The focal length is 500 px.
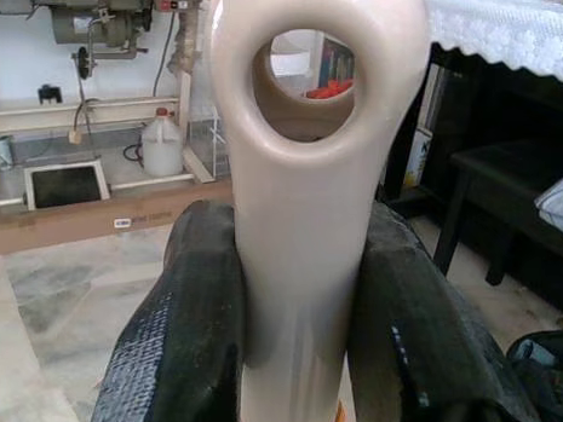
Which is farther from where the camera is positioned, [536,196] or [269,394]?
[536,196]

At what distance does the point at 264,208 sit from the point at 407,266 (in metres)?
0.024

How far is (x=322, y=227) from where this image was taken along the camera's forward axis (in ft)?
0.227

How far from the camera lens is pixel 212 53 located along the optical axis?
64mm

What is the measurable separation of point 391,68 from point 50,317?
126.0 centimetres

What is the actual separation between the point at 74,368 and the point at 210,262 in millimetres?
1113

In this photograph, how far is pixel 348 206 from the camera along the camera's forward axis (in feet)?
0.226

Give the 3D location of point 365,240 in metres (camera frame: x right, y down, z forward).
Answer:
(0.014, 0.005, 0.083)

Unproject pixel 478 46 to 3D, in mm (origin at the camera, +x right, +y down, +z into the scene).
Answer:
(411, -345, 1049)

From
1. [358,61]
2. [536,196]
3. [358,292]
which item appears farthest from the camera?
[536,196]

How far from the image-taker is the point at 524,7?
3.302ft

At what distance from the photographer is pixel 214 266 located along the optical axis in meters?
0.073

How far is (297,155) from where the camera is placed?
0.209 ft

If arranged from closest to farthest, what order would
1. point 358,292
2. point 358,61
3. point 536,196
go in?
point 358,61 → point 358,292 → point 536,196

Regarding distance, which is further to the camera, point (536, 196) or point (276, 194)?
point (536, 196)

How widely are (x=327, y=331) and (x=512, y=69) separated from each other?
41.46 inches

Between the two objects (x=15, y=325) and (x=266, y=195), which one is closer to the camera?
(x=266, y=195)

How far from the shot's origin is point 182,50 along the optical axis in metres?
1.601

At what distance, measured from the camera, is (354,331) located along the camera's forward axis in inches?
3.37

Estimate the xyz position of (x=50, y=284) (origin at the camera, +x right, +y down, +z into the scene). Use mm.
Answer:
(-597, 191, 1245)

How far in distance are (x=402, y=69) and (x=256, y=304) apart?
42mm

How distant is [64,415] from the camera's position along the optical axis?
95.3cm

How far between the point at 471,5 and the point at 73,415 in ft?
3.845
